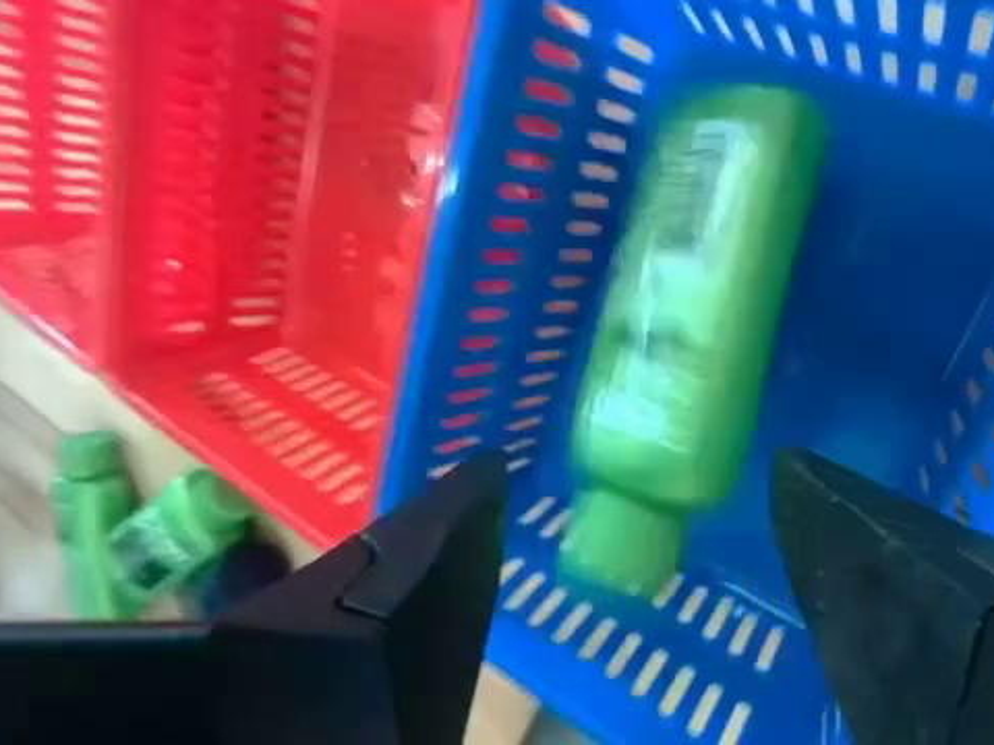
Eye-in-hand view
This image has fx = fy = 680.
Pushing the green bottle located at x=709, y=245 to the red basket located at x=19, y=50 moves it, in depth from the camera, farther
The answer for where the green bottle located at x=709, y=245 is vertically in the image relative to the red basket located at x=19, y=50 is down.
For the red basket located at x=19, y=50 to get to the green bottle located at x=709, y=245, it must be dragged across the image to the right.
